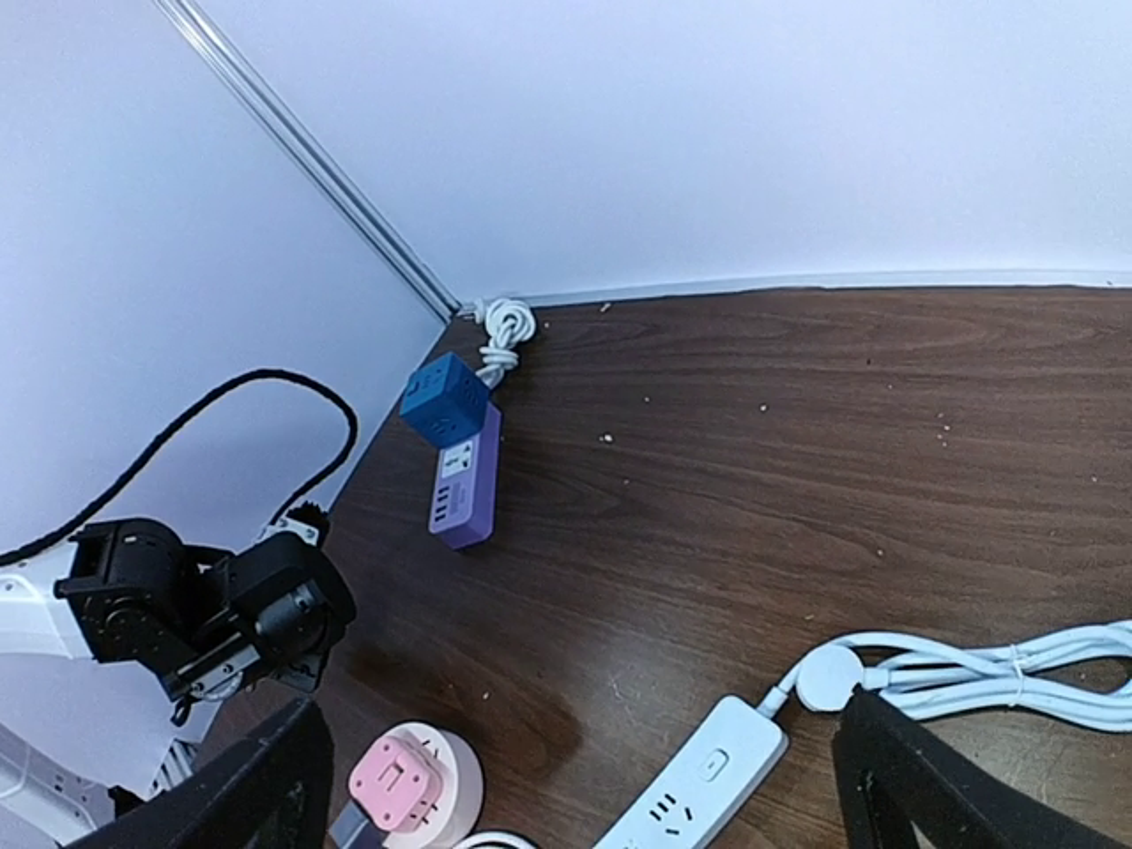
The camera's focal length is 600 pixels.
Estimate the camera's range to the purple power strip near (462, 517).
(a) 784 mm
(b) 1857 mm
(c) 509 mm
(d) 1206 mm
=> c
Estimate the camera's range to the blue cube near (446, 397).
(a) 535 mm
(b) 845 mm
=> a
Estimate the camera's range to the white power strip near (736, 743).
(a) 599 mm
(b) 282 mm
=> b
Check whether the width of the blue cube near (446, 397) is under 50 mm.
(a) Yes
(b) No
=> b
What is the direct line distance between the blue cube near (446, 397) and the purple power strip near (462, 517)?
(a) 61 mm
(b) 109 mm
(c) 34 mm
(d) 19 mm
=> b
